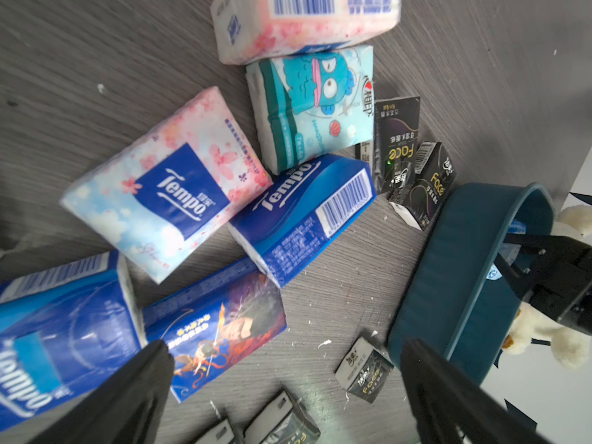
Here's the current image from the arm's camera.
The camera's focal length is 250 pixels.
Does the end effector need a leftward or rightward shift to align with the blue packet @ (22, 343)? The lateral correction needed for the blue packet @ (22, 343) is to the left.
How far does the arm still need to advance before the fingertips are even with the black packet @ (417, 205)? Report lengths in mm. The gripper's remaining advance to be level with the black packet @ (417, 205) is 133 millimetres.
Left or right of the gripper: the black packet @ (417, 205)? The black packet @ (417, 205) lies to the gripper's right.
